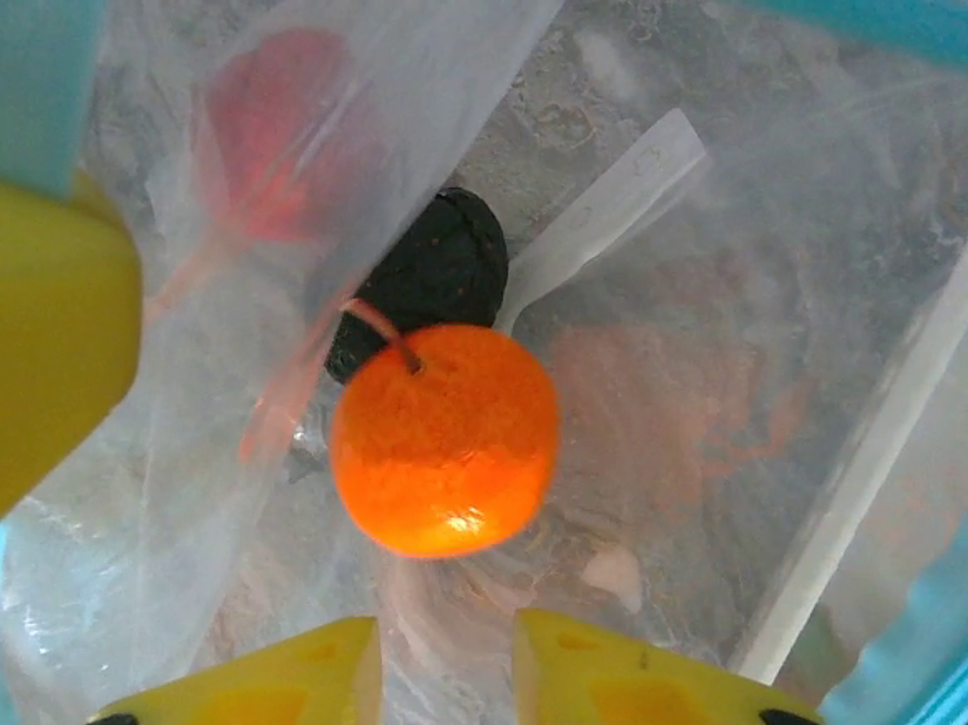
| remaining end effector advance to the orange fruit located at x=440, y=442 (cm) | 6.7 |
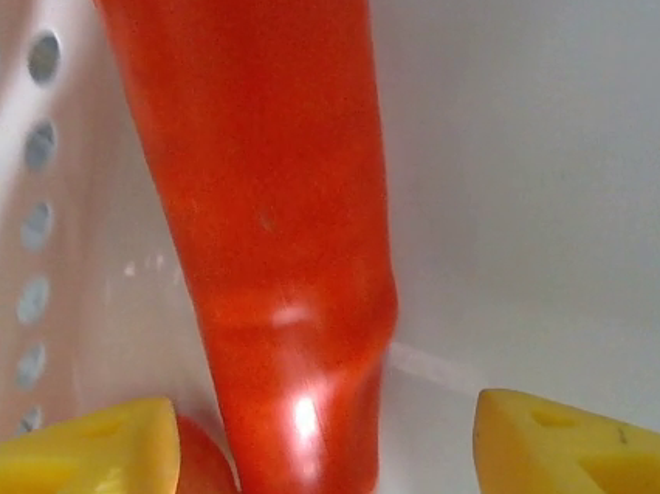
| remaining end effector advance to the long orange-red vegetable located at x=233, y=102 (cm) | 1.0 |
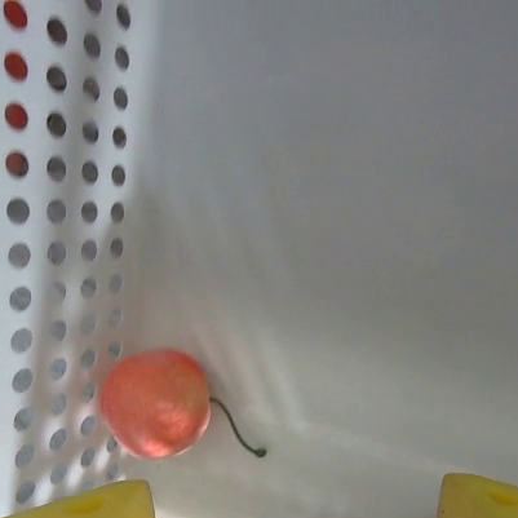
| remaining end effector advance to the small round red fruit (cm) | 8.9 |
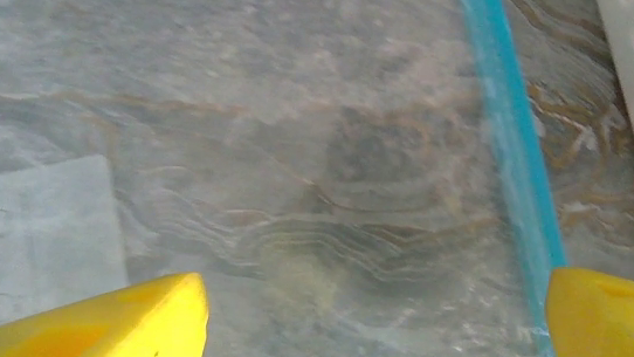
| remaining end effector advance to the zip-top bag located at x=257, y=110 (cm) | 7.2 |
